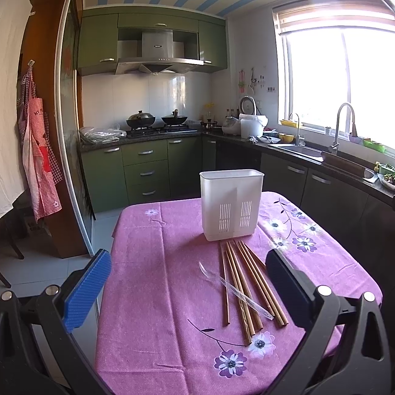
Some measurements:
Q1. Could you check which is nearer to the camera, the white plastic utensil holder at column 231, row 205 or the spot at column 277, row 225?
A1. That's the white plastic utensil holder at column 231, row 205.

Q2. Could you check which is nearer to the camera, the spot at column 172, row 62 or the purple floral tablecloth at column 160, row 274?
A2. That's the purple floral tablecloth at column 160, row 274.

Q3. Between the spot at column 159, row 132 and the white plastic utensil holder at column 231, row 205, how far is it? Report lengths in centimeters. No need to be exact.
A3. Just about 171 centimeters.

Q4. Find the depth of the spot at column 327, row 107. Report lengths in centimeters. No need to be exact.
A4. It's 123 centimeters away.

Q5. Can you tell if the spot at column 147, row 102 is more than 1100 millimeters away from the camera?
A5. Yes.

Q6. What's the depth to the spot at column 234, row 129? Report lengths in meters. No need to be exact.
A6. I'd say 1.64 meters.

